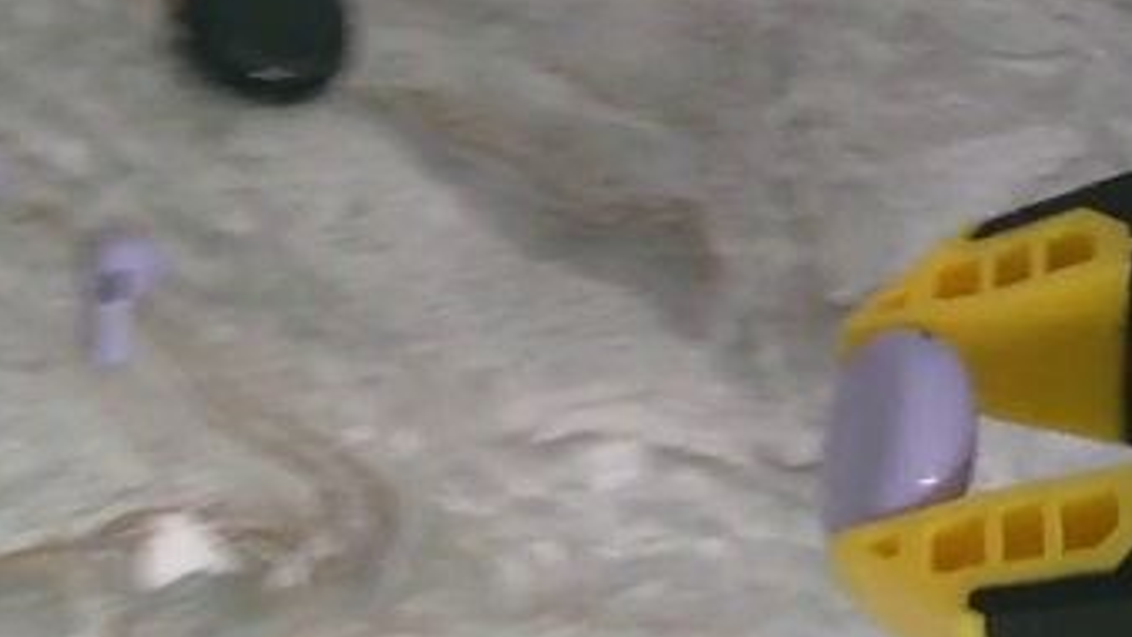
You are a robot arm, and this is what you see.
Verify: width of the lavender charging case > 7.1 centimeters? True or false? Answer: False
Quick one: depth of the lavender charging case? Answer: 25.1 centimeters
